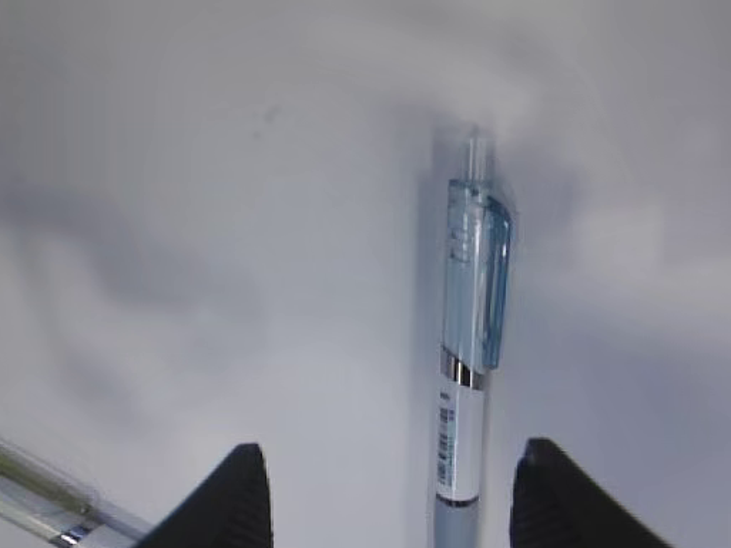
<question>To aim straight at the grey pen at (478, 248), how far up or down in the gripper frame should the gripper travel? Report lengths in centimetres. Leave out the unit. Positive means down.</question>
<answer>-1.7</answer>
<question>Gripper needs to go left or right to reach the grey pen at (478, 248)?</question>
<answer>right</answer>
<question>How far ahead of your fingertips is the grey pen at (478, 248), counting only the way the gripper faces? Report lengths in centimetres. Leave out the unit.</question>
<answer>6.4</answer>
